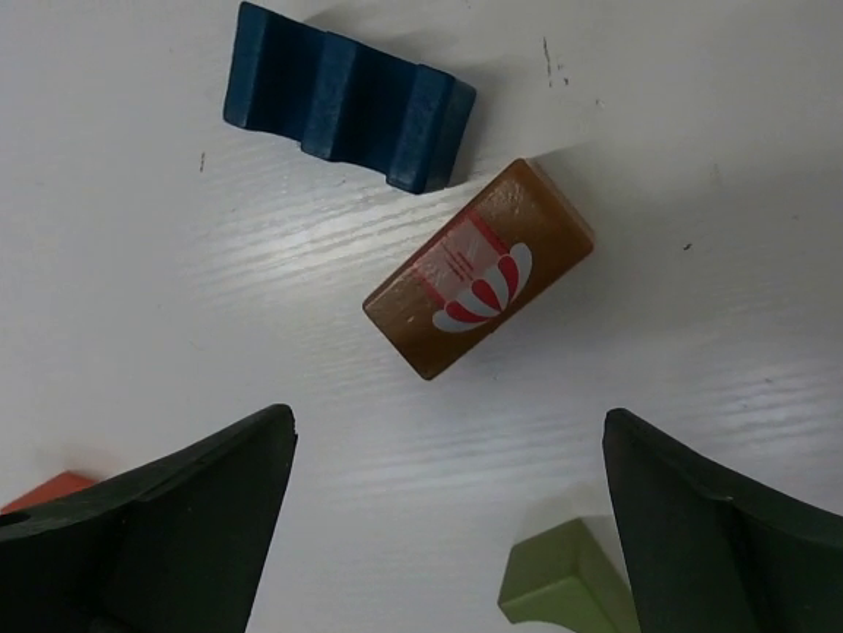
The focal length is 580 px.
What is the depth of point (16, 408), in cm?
24.2
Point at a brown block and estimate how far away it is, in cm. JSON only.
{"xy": [519, 234], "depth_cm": 14.7}
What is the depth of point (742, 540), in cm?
7.3
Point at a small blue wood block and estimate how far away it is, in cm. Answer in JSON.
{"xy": [360, 105], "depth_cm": 15.1}
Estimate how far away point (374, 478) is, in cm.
21.2
